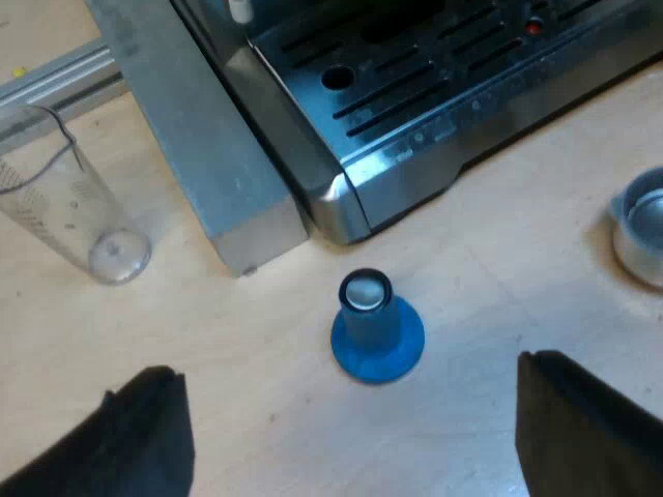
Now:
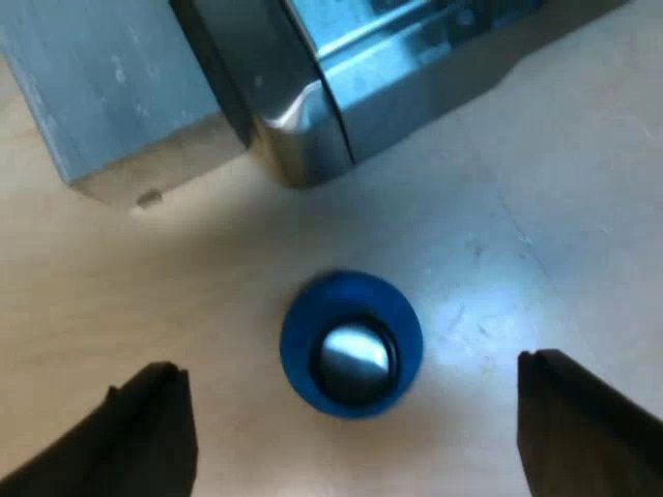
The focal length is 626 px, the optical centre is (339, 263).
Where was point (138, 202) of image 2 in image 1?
[244, 273]
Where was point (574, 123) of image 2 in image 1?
[509, 204]
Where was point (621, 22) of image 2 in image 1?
[530, 147]
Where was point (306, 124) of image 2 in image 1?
[337, 197]
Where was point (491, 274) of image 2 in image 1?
[467, 294]
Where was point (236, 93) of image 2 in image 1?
[299, 187]
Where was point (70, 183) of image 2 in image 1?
[210, 239]
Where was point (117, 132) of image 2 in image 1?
[237, 210]
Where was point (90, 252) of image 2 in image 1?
[215, 303]
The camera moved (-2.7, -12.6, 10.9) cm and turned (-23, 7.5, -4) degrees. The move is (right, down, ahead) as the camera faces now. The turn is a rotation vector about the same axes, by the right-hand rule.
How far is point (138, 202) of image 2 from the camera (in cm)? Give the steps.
In image 1: (244, 273)
Lens distortion: small
With the camera's turn undone = (244, 273) rotated by (23, -7.5, 4) degrees = (154, -6)
Parallax in y = -6 - 202 = -208 px
Pixels from centre = -6 - 263 = -269 px
Depth = (focal length · move down - pixels from centre · move ahead) / parallax = (626 · (-12.6) - (-269) · 10.9) / (-208) = (-7887.6 - (-2932.1)) / (-208) = -4955.5 / (-208) = 23.8 cm
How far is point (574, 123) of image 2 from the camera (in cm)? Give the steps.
In image 1: (509, 204)
Lens distortion: small
With the camera's turn undone = (509, 204) rotated by (23, -7.5, 4) degrees = (452, -58)
Parallax in y = -58 - 123 = -181 px
Pixels from centre = -58 - 263 = -321 px
Depth = (focal length · move down - pixels from centre · move ahead) / parallax = (626 · (-12.6) - (-321) · 10.9) / (-181) = (-7887.6 - (-3498.9)) / (-181) = -4388.7 / (-181) = 24.2 cm
